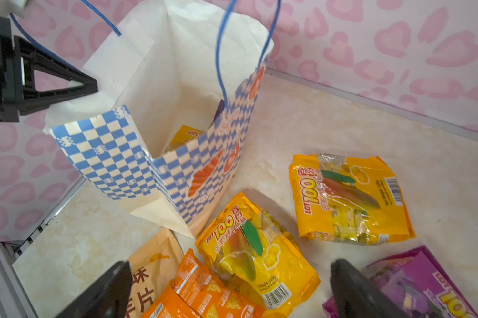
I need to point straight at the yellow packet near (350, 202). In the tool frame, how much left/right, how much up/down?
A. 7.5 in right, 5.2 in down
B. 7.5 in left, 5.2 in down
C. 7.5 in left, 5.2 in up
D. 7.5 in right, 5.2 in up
A
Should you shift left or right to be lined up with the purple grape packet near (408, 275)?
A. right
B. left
A
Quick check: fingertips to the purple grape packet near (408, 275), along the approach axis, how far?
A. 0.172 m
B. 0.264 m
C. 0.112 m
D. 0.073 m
C
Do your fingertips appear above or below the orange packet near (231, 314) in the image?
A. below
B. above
B
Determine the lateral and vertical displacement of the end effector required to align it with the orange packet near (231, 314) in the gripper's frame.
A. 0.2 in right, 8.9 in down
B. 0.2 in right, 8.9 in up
A
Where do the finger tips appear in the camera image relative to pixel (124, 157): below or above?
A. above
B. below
B
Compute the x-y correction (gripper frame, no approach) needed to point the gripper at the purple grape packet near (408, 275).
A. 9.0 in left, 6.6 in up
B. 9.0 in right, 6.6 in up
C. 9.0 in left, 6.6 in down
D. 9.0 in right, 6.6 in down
D
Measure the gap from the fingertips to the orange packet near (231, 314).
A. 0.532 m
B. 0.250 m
B
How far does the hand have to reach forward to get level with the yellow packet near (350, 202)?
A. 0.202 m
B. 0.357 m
A
